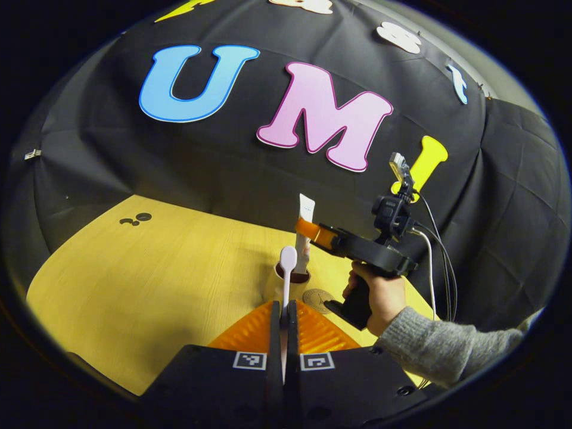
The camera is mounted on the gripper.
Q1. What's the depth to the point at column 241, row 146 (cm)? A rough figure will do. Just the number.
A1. 49

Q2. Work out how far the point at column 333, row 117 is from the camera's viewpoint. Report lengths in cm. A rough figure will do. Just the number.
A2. 46

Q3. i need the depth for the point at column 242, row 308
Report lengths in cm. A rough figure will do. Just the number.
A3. 33

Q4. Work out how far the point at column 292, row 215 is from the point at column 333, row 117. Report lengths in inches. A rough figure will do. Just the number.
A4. 15

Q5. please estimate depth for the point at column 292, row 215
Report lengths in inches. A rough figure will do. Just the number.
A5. 25

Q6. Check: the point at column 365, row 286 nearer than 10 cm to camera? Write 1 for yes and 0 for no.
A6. 0

